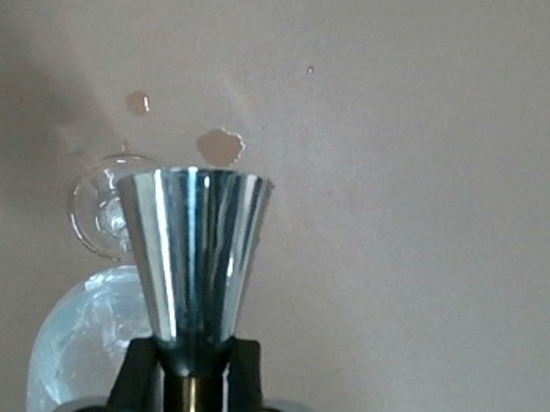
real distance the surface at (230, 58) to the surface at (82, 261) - 0.155 meters
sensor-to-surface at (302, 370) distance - 0.453 meters
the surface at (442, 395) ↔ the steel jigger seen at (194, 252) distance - 0.411 meters
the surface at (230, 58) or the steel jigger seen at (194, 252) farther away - the surface at (230, 58)
